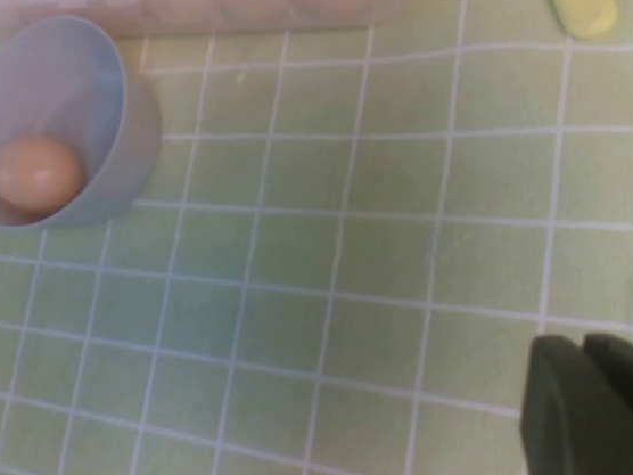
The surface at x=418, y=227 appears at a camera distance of 32 centimeters.
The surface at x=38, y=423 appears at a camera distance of 38 centimeters.
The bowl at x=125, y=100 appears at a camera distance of 35 centimeters.
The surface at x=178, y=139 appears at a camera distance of 39 centimeters.
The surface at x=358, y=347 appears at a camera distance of 32 centimeters.
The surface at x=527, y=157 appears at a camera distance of 30 centimeters.
